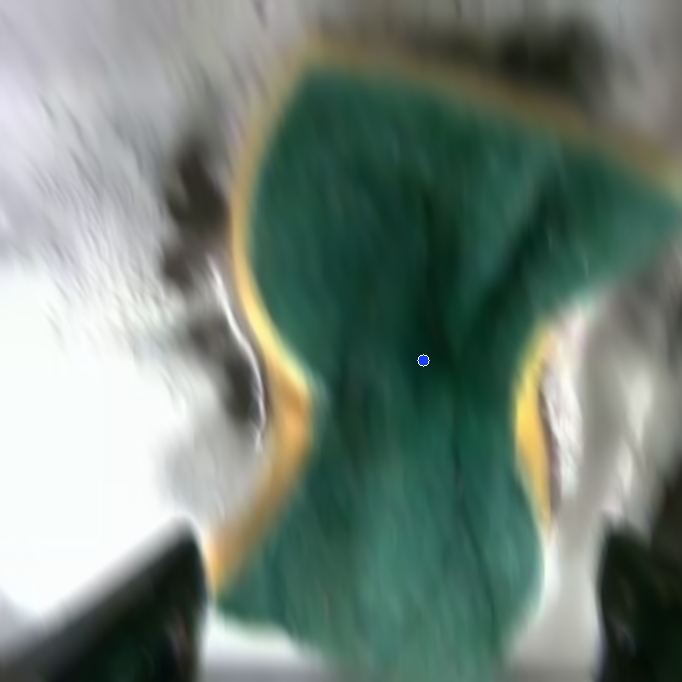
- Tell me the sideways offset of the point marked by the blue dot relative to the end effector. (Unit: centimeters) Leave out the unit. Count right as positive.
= +0.4
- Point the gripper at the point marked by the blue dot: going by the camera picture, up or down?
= up
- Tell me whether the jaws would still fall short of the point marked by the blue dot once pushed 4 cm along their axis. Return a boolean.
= False
